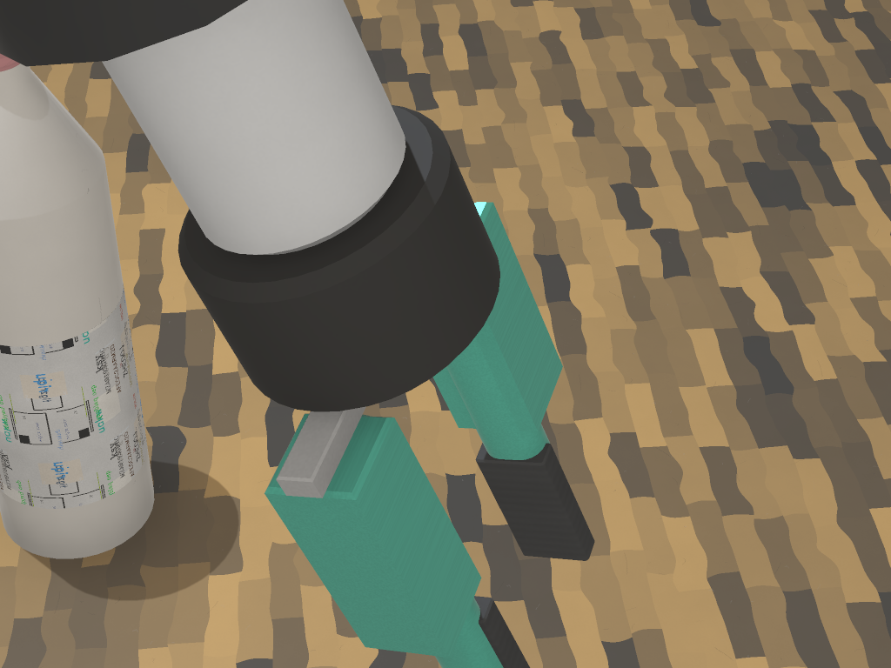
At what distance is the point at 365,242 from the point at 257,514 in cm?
65.4

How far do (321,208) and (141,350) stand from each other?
2.548 ft

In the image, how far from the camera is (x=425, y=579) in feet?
1.094

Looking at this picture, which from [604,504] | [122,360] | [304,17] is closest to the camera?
[304,17]

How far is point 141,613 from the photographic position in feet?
2.844

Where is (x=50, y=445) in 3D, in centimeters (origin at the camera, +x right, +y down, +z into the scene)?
(-21.0, 5.9, 84.4)

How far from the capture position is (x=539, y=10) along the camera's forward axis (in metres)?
1.423

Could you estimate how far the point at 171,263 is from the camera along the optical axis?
3.670 ft

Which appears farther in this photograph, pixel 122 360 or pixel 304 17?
pixel 122 360

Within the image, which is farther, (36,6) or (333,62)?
(333,62)

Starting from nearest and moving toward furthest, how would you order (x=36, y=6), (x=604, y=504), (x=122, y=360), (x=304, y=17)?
(x=36, y=6)
(x=304, y=17)
(x=122, y=360)
(x=604, y=504)

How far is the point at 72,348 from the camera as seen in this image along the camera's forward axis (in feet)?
2.659

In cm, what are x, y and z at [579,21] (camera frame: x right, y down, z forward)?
(11.8, -27.7, 140.7)

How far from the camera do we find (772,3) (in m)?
1.438

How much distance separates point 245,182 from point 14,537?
2.206 ft

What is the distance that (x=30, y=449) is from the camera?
0.846 metres

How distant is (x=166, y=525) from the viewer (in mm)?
919

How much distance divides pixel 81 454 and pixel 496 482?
0.498m

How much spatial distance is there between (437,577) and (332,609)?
545 millimetres

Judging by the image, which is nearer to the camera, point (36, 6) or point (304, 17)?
point (36, 6)

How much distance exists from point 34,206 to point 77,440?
0.149 metres

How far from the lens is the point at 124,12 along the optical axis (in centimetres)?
24.1

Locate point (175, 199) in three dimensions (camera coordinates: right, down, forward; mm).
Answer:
(-201, -100, 1182)
